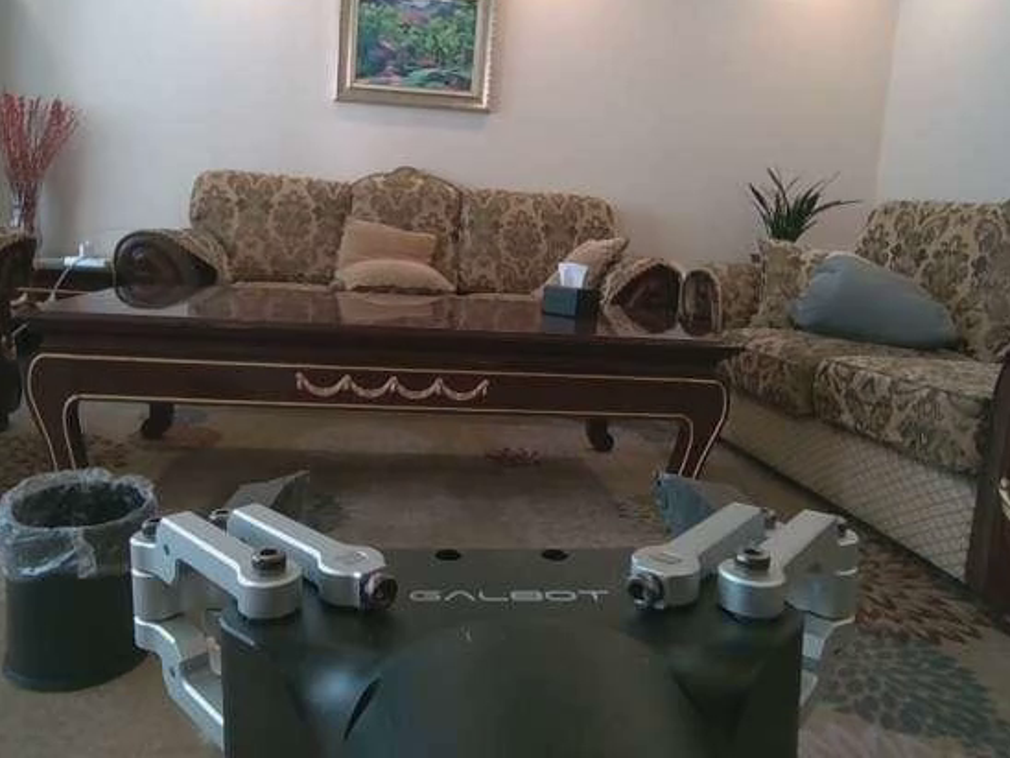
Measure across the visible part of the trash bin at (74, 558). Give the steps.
Physical span ≈ 35.5 cm
Endpoints: (74, 471), (74, 690)
Apparent span = 690 - 471 = 219 px
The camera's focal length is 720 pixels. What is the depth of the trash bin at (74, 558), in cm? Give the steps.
Distance = focal length · physical span / apparent span = 720 · 35.5 / 219 = 116.7 cm
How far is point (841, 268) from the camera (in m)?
2.258
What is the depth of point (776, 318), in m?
2.520
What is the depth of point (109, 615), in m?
1.112
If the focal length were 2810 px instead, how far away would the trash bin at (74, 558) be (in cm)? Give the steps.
Distance = focal length · physical span / apparent span = 2810 · 35.5 / 219 = 455.5 cm
